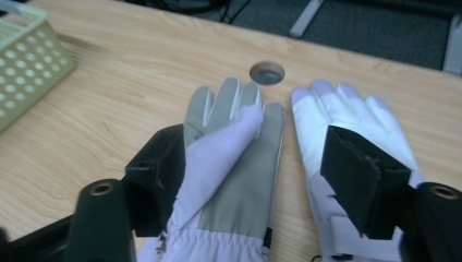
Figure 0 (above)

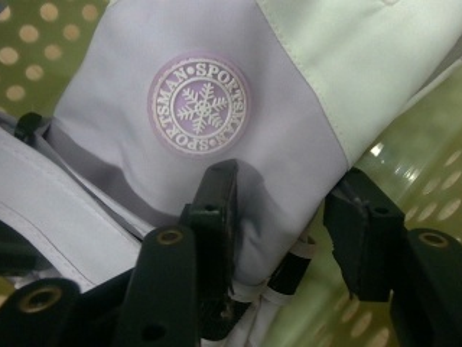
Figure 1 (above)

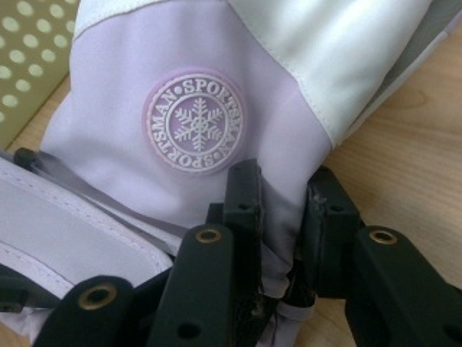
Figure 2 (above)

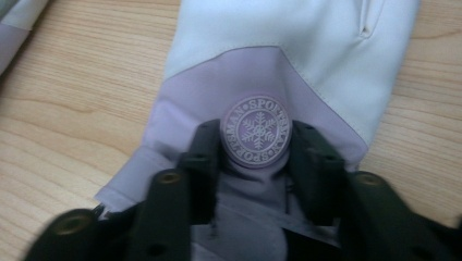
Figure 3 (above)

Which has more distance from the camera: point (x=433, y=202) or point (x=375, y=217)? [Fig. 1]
point (x=433, y=202)
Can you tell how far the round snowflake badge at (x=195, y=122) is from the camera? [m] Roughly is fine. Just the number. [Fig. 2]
0.09
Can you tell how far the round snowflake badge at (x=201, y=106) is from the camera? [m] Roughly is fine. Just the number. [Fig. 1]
0.09
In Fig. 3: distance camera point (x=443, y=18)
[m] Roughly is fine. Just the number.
0.13
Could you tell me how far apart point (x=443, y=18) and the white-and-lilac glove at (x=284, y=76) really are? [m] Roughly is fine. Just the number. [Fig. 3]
0.10
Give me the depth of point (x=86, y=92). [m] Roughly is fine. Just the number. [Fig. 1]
0.09
